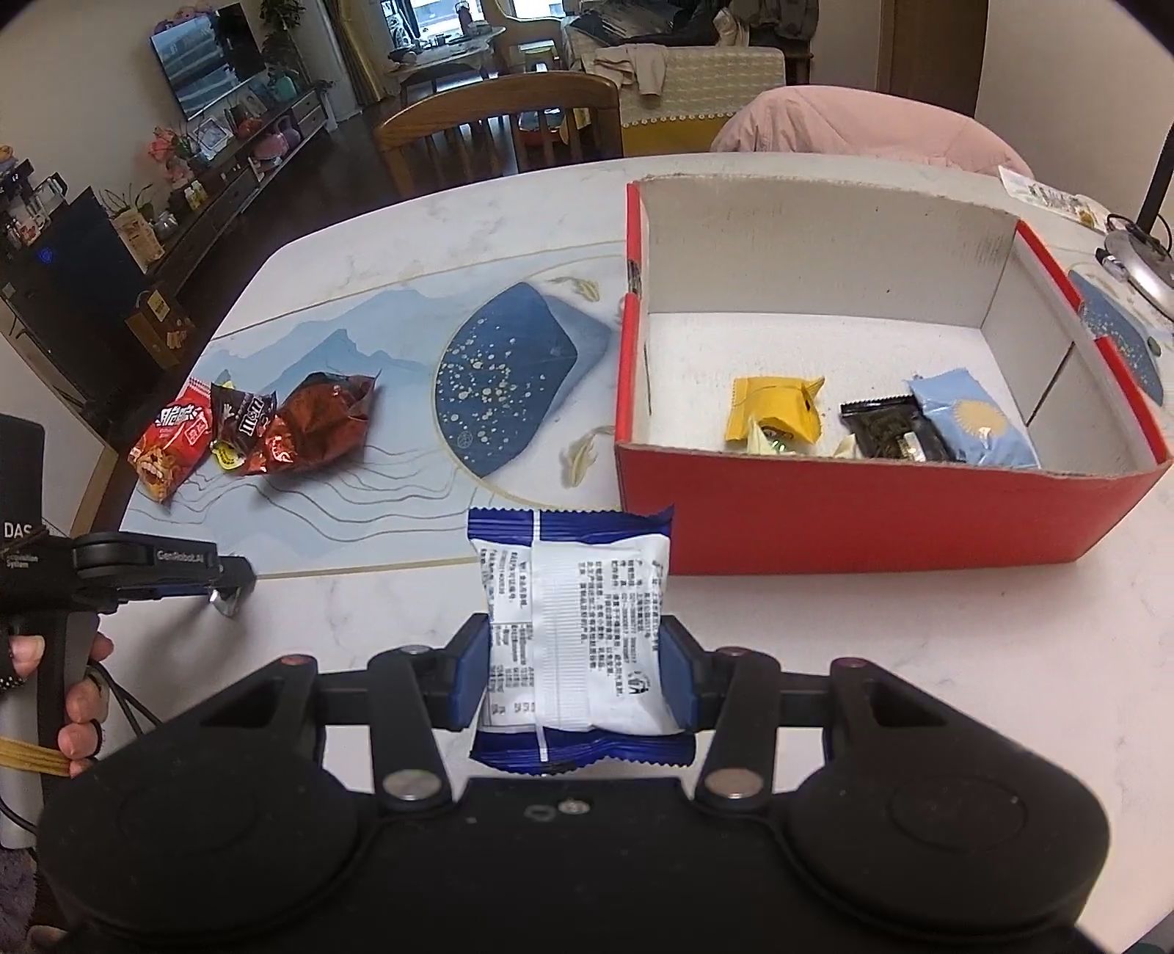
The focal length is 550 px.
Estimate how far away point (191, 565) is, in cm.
20.9
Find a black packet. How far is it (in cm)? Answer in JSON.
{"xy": [242, 415], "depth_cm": 34.1}
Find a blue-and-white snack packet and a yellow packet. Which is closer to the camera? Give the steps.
Blue-and-white snack packet: pixel (572, 584), depth ≈ 14.0 cm
Yellow packet: pixel (780, 405), depth ≈ 28.6 cm
Compare the depths: 14.0 < 28.6
Answer: blue-and-white snack packet
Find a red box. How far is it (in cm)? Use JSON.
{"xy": [874, 286], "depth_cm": 32.3}
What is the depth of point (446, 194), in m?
0.548
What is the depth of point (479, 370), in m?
0.372
